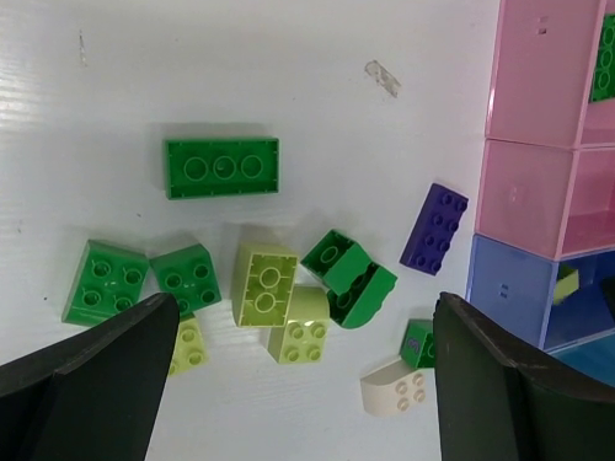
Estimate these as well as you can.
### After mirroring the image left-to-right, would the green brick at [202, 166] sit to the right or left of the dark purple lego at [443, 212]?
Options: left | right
right

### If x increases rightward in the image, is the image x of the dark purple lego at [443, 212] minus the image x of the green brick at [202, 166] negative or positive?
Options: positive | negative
positive

